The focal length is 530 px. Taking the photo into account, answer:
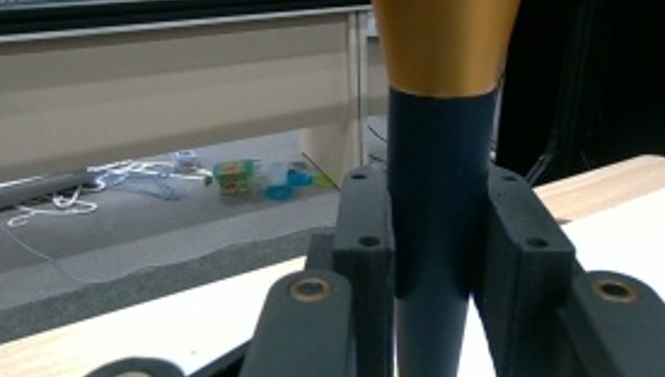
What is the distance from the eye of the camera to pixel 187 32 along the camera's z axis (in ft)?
4.581

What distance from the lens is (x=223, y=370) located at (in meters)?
0.070

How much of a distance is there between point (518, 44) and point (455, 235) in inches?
54.11

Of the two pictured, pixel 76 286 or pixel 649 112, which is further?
pixel 76 286

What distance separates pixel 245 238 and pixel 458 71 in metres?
1.674

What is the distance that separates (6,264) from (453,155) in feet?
6.098

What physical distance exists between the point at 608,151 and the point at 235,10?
1035 millimetres

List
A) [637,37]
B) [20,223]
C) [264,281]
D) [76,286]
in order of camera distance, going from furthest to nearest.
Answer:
[20,223], [76,286], [637,37], [264,281]

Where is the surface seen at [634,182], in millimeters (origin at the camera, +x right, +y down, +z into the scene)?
(347, -7, 567)

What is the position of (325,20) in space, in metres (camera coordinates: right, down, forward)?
(-0.018, -0.490, 1.517)

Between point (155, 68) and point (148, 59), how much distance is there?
0.031 meters

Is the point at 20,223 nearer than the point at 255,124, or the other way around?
the point at 255,124

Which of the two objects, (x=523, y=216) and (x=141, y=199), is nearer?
(x=523, y=216)

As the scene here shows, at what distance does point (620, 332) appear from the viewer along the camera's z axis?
60 millimetres

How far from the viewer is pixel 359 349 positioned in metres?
0.082

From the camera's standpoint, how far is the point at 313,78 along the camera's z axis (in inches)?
62.49

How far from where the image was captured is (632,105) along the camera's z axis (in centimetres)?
124.5

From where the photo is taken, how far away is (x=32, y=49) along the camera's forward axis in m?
1.284

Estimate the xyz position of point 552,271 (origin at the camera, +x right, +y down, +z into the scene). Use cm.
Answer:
(3.2, 1.2, 7.4)

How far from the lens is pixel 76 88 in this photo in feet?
4.460

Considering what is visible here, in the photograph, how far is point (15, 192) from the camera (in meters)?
1.970

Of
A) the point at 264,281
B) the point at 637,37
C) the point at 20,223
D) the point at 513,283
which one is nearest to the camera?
the point at 513,283

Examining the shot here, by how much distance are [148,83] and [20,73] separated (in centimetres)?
28.1
